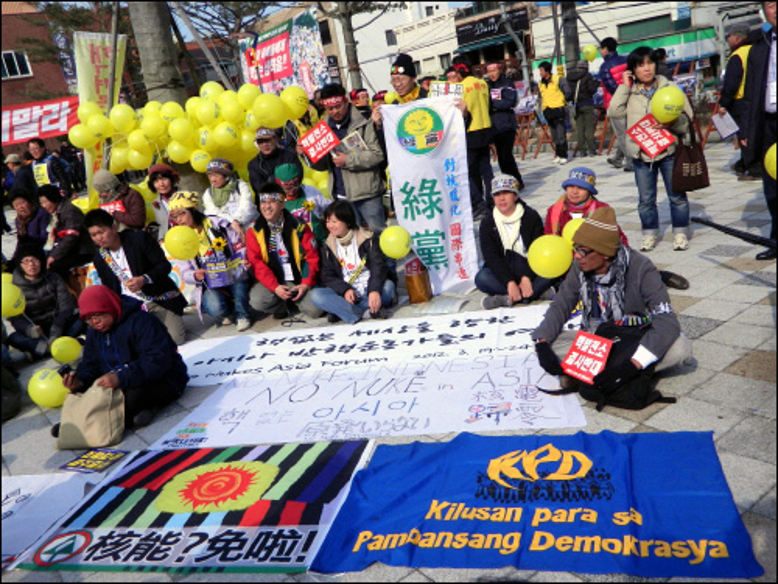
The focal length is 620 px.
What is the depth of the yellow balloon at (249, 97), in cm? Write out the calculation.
Opposite edges: (256, 85), (241, 106)
Actual span ≈ 29.5 cm
Apparent span = √((256 − 241)² + (106 − 85)²) = 26 px
Distance = focal length × actual span / apparent span = 620 × 29.5 / 26 = 703.5 cm
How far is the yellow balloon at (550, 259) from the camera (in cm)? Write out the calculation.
Opposite edges: (527, 256), (572, 256)
Actual span ≈ 30.9 cm
Apparent span = 572 − 527 = 45 px
Distance = focal length × actual span / apparent span = 620 × 30.9 / 45 = 425.7 cm
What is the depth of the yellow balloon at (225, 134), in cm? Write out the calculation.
Opposite edges: (212, 134), (237, 134)
Actual span ≈ 29.3 cm
Apparent span = 237 − 212 = 25 px
Distance = focal length × actual span / apparent span = 620 × 29.3 / 25 = 726.6 cm
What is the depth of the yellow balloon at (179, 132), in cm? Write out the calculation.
Opposite edges: (168, 129), (193, 129)
Actual span ≈ 29.6 cm
Apparent span = 193 − 168 = 25 px
Distance = focal length × actual span / apparent span = 620 × 29.6 / 25 = 734.1 cm
